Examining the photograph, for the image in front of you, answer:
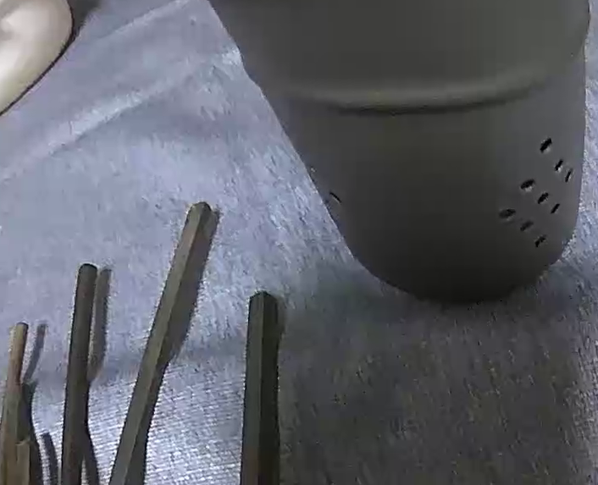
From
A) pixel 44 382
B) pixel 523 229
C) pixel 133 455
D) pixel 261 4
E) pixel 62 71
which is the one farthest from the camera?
pixel 62 71

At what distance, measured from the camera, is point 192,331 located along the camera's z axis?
16.1 cm

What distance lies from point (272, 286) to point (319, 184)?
0.04 metres

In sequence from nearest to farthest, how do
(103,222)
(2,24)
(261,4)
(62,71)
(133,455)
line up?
(261,4)
(133,455)
(103,222)
(2,24)
(62,71)

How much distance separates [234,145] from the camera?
0.685 ft

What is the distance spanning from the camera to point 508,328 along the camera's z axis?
0.13 metres

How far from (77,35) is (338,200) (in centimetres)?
37.0

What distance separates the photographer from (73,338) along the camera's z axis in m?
0.18

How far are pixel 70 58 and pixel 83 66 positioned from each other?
0.04 meters

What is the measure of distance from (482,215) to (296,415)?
0.07 meters

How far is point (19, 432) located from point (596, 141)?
0.746 feet

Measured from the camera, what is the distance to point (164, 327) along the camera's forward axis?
158 millimetres

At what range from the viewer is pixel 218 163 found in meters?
0.20

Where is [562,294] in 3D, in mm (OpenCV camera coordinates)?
(69, 9, 126)

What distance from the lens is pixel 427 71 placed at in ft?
0.26

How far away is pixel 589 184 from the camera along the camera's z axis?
144mm

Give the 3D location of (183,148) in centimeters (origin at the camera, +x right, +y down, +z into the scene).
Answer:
(-4.8, -4.2, 22.1)

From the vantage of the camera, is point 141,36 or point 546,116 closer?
point 546,116

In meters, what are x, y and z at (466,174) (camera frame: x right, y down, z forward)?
(0.032, -0.015, 0.098)

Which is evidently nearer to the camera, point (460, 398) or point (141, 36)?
point (460, 398)

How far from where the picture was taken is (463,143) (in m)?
0.09

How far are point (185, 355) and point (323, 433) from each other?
5.3 centimetres

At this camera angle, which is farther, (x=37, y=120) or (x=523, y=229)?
(x=37, y=120)
